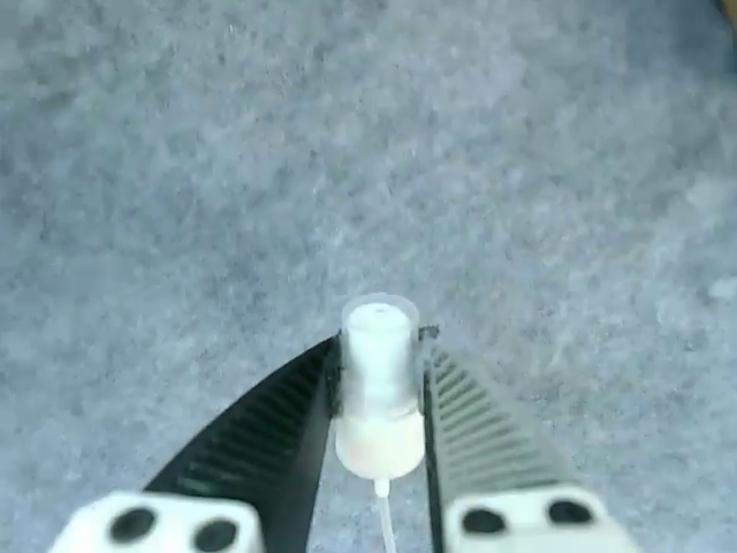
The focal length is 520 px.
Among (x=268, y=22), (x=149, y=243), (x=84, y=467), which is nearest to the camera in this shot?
(x=268, y=22)

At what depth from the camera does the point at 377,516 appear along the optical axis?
225 millimetres

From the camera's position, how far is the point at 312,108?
15.5cm

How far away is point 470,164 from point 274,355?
9.8 cm

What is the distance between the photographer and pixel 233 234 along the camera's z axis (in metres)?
0.17

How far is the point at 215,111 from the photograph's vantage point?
0.513 ft

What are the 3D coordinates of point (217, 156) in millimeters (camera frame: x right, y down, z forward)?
(-47, -37, 162)

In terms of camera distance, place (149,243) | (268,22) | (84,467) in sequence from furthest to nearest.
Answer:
(84,467) > (149,243) > (268,22)

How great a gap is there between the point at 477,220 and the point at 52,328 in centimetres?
15.9

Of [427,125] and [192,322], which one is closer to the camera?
[427,125]

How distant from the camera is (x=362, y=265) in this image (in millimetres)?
176

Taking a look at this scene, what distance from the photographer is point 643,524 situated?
0.22 meters

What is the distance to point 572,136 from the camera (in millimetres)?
154

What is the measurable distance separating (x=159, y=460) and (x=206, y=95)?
0.15 m

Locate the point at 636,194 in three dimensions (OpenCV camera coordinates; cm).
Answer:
(8.2, -2.5, 16.1)

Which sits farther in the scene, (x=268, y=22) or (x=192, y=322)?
(x=192, y=322)

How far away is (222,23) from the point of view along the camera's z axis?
146 mm

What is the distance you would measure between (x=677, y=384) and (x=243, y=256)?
16.2cm

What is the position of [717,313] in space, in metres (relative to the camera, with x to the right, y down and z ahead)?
(0.118, 0.013, 0.177)

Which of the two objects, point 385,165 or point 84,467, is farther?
point 84,467

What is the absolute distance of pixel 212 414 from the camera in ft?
0.68

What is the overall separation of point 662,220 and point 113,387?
206 mm

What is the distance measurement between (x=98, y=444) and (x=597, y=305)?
0.667 feet
